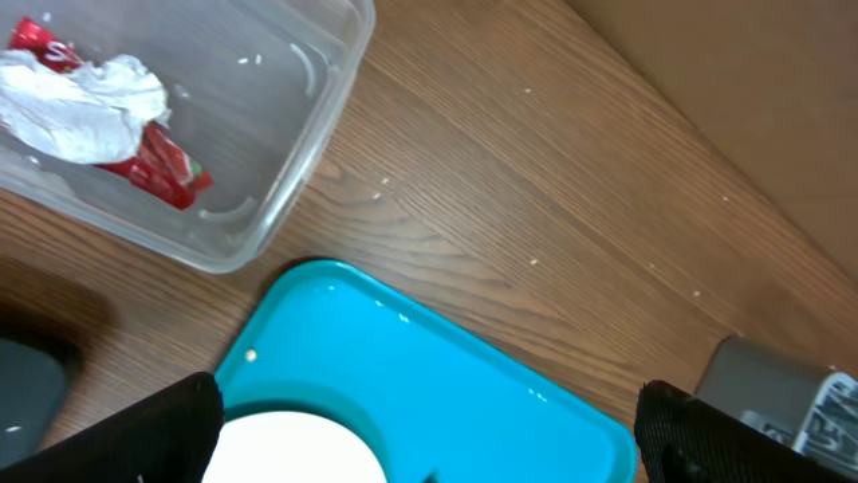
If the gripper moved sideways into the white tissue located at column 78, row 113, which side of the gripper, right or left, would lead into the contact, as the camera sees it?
Left

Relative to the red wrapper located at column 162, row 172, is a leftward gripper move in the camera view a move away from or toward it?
Toward

